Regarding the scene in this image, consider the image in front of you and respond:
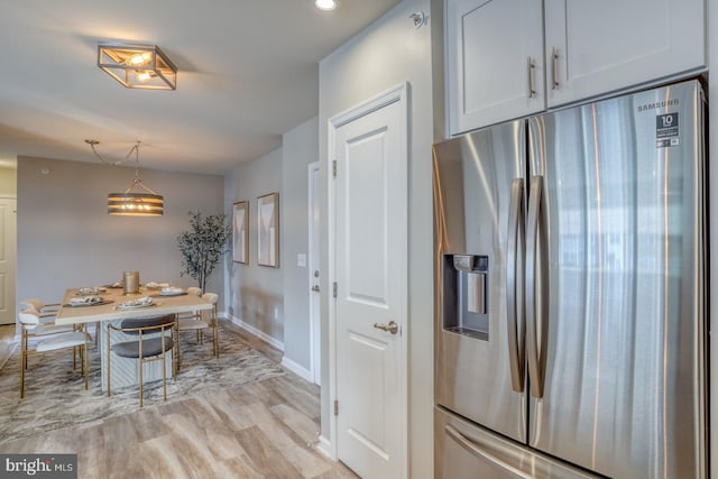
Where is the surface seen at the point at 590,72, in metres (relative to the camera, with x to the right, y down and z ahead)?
(0.74, -0.54, 1.20)

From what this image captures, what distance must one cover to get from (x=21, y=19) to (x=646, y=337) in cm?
302

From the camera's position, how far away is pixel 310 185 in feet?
12.1

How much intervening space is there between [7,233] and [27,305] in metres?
3.79

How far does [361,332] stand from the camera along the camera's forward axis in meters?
2.10

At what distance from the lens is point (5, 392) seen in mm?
3416

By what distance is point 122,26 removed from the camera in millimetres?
2010

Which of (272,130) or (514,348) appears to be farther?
(272,130)

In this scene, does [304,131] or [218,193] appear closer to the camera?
[304,131]

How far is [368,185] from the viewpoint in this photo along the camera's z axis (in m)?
2.04

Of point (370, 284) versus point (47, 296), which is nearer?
point (370, 284)

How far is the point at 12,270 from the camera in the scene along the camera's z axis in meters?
6.30

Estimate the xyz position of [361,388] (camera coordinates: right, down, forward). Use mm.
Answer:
(16, 838, 2100)

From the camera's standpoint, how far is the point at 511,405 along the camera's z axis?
1327 millimetres

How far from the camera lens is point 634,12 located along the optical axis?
110 cm

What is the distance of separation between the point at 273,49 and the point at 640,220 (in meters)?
2.13

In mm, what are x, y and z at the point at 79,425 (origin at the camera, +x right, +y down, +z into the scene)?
(-2081, 1385, 2781)

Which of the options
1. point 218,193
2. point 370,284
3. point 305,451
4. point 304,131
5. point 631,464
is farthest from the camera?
point 218,193

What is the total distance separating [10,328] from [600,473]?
7930 mm

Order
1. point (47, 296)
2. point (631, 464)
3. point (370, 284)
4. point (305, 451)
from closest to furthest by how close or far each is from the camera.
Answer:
point (631, 464) → point (370, 284) → point (305, 451) → point (47, 296)

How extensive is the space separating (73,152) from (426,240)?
16.9 feet

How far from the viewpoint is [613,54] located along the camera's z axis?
1.15 m

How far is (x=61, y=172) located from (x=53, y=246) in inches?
41.3
